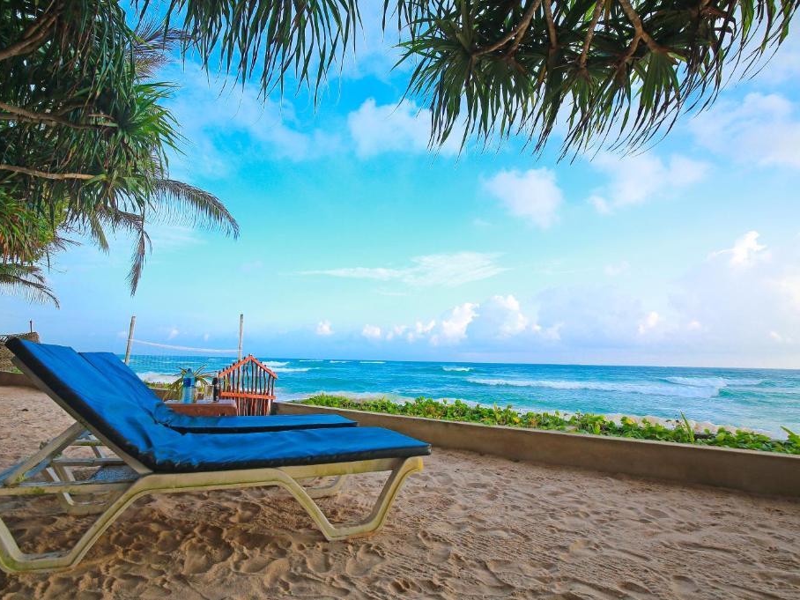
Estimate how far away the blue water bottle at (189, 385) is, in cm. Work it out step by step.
Edge pixels: (189, 368), (187, 403)
Real size ≈ 31.5 cm
Size in the image = sqrt((189 - 187)^2 + (403 - 368)^2) = 35 px
Focal length ≈ 430 px
Distance from the camera = focal length * real size / size in the image = 430 * 31.5 / 35 = 387.0 cm
